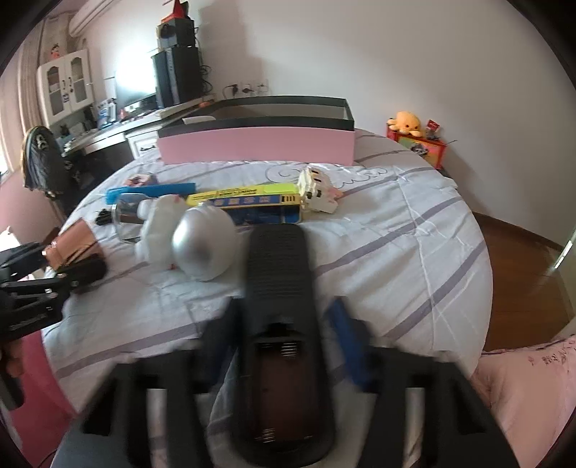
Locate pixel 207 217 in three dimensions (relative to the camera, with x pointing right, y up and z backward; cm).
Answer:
(-4.3, 1.6, -12.0)

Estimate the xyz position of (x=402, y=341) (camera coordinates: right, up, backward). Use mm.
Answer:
(62, -50, -97)

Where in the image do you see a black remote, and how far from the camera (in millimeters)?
(277, 266), 126 millimeters

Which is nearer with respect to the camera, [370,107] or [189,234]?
[189,234]

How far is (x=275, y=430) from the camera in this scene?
61 mm

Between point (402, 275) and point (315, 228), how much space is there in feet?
0.234

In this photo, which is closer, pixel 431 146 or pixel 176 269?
pixel 176 269

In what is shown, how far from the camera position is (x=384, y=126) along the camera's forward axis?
3.539 ft

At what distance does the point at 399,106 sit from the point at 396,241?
1.286 m

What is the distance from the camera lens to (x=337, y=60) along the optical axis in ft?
2.876

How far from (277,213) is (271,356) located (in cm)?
10.9

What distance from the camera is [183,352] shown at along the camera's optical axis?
68 mm

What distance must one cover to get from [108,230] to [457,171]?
170.1 cm

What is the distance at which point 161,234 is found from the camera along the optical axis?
0.392 feet

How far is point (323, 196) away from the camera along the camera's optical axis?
0.558 feet

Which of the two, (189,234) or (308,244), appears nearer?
(189,234)

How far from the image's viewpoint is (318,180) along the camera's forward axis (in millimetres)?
173

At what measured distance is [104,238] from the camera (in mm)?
170
